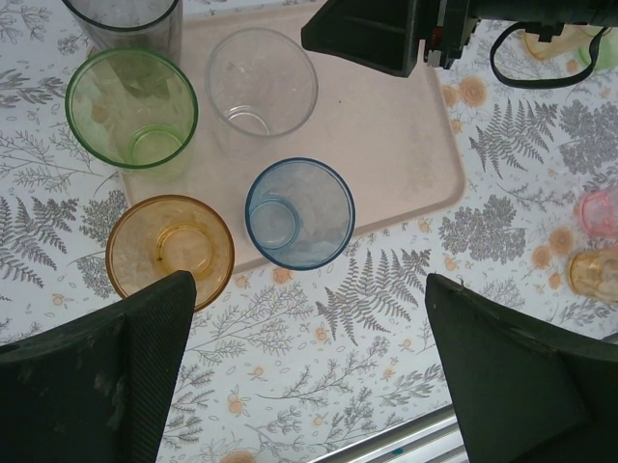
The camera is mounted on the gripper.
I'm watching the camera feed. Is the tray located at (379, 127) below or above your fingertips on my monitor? Above.
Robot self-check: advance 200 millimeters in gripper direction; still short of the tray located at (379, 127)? Yes.
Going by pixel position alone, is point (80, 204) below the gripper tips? No.
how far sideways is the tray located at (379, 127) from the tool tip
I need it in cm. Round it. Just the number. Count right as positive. +8
